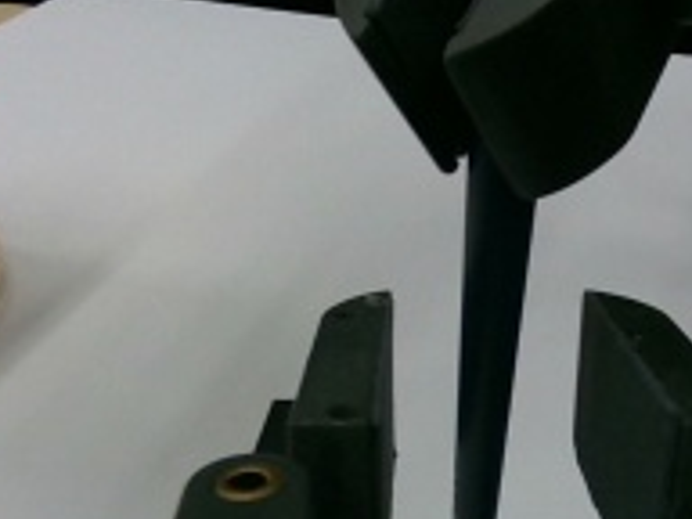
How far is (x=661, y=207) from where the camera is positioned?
1.118 ft

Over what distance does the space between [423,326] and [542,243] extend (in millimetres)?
72

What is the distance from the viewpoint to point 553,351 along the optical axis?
0.273 metres

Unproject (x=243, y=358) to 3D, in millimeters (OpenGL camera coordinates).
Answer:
(-36, -35, -282)

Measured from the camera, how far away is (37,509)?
0.778ft

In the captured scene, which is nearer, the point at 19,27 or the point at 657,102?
the point at 657,102

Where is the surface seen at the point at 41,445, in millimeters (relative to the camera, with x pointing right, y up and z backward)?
(-97, -60, -258)

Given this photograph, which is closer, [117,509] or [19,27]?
[117,509]

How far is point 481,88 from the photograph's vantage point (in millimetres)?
63

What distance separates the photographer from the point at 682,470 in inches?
2.77

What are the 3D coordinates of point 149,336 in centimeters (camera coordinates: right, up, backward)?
(-7.1, -2.9, -29.5)

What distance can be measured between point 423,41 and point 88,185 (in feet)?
1.123

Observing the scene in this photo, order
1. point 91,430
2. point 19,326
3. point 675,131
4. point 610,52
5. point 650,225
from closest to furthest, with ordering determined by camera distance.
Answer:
point 610,52
point 91,430
point 19,326
point 650,225
point 675,131

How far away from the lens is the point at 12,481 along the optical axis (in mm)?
246

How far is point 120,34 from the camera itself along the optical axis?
540 millimetres

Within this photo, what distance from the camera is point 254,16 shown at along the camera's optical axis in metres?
0.555

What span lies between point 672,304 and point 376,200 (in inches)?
5.45

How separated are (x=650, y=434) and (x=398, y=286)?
0.768 feet

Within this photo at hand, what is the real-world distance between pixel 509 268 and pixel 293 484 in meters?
0.037

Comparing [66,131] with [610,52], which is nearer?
[610,52]

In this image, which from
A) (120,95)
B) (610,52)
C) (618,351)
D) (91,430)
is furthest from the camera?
(120,95)

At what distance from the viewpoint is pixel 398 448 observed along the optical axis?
0.244 m
